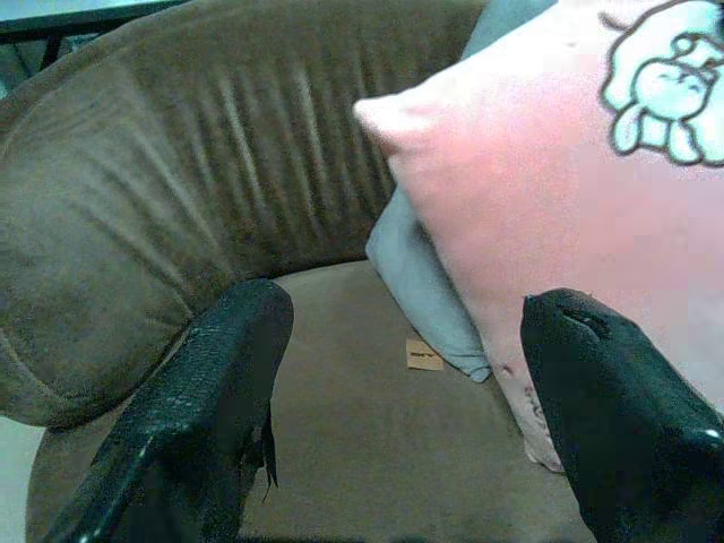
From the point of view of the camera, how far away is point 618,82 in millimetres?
295

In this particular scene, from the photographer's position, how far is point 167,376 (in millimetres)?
66

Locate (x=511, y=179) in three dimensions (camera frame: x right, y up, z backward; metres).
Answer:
(0.102, 0.066, -0.329)

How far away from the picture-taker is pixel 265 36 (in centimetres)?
60.9

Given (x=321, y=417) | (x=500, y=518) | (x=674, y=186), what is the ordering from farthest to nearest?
1. (x=321, y=417)
2. (x=500, y=518)
3. (x=674, y=186)

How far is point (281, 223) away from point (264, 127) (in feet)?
0.445

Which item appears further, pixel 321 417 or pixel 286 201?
pixel 286 201

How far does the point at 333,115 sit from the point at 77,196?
33.1cm

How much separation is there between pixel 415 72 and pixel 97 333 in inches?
20.24

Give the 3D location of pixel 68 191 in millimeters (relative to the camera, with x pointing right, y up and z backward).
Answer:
(-340, 91, -516)

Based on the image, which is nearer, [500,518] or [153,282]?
[500,518]

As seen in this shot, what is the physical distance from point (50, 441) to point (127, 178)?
33.1 cm

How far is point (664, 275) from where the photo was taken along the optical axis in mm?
299

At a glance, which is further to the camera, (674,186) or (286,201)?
(286,201)

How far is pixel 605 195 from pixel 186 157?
50.9cm

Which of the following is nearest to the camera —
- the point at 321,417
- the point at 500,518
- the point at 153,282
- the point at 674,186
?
the point at 674,186

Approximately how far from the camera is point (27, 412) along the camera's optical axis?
1.650 feet

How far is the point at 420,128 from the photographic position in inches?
13.89

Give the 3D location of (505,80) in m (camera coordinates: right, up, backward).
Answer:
(0.097, 0.135, -0.325)

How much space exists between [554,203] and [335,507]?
338mm

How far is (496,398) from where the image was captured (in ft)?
1.685

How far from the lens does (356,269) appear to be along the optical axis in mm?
712

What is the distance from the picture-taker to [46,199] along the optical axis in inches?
19.66
